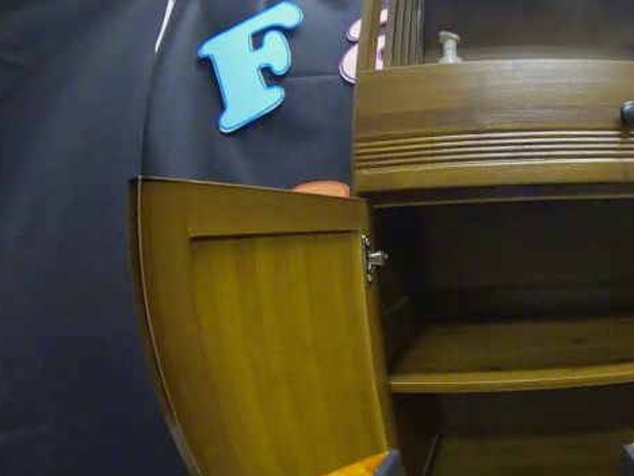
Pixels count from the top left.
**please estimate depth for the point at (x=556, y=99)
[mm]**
It's 357 mm away.

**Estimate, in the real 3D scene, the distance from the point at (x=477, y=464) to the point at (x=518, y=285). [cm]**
Best guess: 38.0 cm.

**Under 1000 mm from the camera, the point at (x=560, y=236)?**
yes

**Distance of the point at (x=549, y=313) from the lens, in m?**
0.670 m.

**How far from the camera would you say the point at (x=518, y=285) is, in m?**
About 0.705 m.

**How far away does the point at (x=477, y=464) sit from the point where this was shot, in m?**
It's about 0.626 m away.

